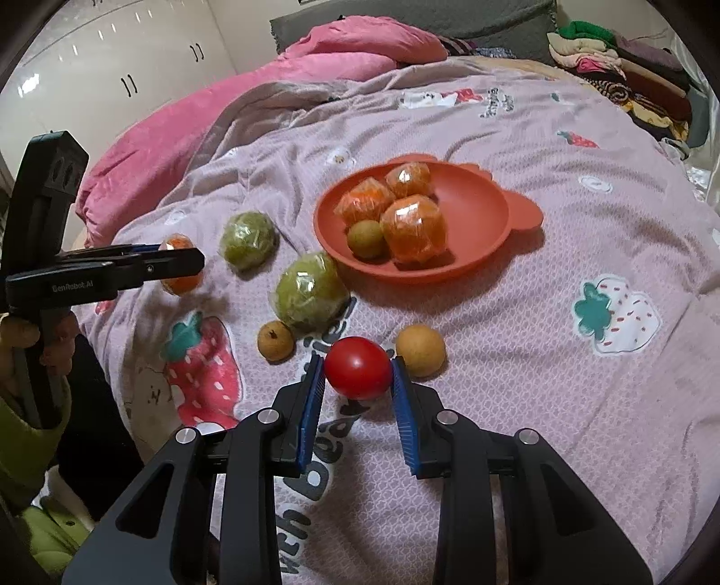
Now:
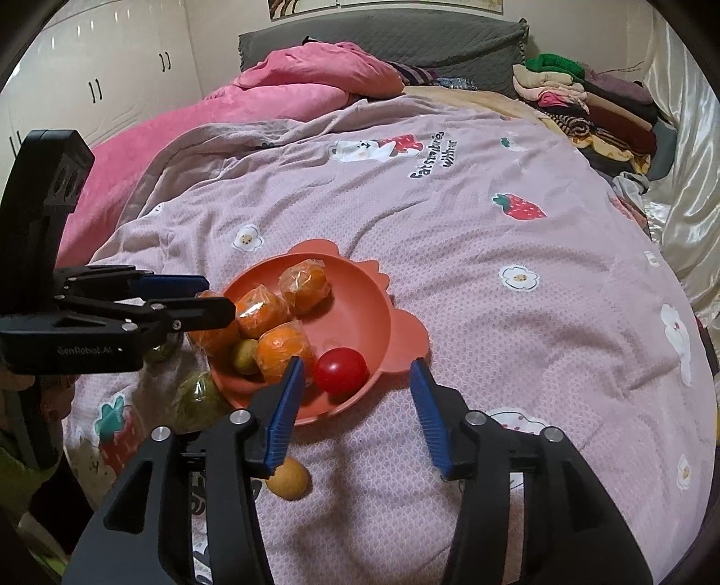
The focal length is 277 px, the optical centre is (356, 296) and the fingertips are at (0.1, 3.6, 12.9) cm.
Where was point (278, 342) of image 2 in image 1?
[409, 205]
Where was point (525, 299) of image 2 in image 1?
[604, 197]
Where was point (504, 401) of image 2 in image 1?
[611, 270]
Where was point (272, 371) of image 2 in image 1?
[408, 228]
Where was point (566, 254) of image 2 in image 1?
[628, 172]
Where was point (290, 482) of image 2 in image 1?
[427, 352]
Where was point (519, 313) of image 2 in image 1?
[604, 204]
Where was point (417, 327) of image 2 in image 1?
[528, 202]
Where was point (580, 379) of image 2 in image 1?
[661, 268]
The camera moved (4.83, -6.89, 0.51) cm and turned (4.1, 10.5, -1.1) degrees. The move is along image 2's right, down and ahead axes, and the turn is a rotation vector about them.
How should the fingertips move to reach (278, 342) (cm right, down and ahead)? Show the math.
Same point in image 1: (409, 205)
Lens distortion: small
Without the rotation = (409, 205) rotated by (-4.1, -10.5, 1.1) degrees = (359, 228)
Disparity in y = 228 - 342 = -114 px
Pixels from centre = 228 - 296 = -68 px
Depth = (focal length * move down - pixels from centre * move ahead) / disparity = (277 * (-6.89) - (-68) * 0.51) / (-114) = (-1908.53 - (-34.68)) / (-114) = -1873.85 / (-114) = 16.4 cm
Right of the camera ~ -4.9 cm
Down from the camera ~ 2.9 cm
Offset = (right, down, depth) - fingertips = (-4.9, 2.9, 16.4) - (0.1, 3.6, 12.9) = (-5.0, -0.7, 3.5) cm
Would closing now pinch that exact spot? no
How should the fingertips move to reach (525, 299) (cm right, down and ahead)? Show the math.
Same point in image 1: (604, 197)
Lens distortion: too large to triangulate
Depth ~ 18.4 cm
Right of the camera ~ 12.9 cm
Down from the camera ~ 0.2 cm
Offset = (right, down, depth) - fingertips = (12.9, 0.2, 18.4) - (0.1, 3.6, 12.9) = (12.8, -3.4, 5.5) cm
Would closing now pinch that exact spot? no
